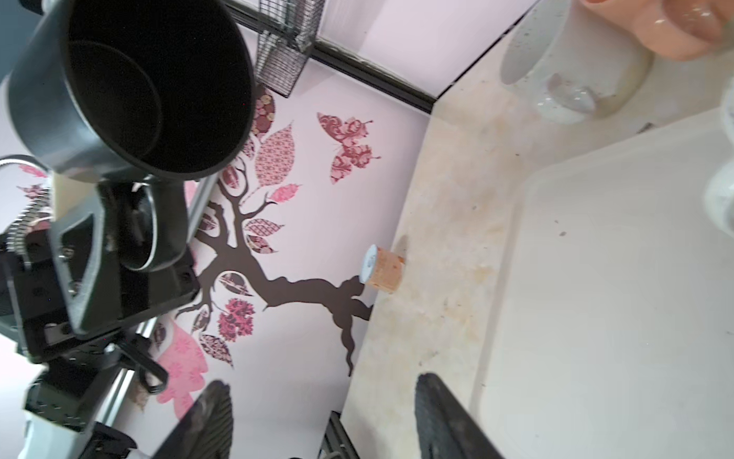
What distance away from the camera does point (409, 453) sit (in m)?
0.48

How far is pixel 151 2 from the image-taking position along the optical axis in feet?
0.49

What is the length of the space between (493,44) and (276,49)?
488mm

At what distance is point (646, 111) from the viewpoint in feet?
1.06

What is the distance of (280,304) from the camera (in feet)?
2.61

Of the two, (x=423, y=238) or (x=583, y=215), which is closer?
(x=583, y=215)

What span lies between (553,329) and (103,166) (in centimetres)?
35.1

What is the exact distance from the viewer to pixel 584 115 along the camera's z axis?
0.32 m

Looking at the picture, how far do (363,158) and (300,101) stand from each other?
208mm

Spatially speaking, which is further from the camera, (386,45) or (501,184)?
(386,45)

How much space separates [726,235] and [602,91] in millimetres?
145

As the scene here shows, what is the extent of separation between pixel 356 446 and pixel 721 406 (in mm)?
521

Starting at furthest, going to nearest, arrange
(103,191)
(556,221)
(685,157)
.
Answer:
1. (556,221)
2. (685,157)
3. (103,191)

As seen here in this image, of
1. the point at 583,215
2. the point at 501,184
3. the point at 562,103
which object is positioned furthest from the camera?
the point at 501,184

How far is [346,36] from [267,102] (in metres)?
0.25

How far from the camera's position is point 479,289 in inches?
18.01

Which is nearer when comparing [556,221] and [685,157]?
[685,157]

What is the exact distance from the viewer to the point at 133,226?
16.6 centimetres

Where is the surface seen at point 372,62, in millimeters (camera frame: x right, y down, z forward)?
(10, -405, 880)

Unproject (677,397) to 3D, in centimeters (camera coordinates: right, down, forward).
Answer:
(17.8, 8.9, 24.1)

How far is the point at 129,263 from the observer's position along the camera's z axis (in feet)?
0.56

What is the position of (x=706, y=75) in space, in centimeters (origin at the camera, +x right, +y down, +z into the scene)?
(24.7, -10.8, 28.4)

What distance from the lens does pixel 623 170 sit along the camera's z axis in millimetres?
320
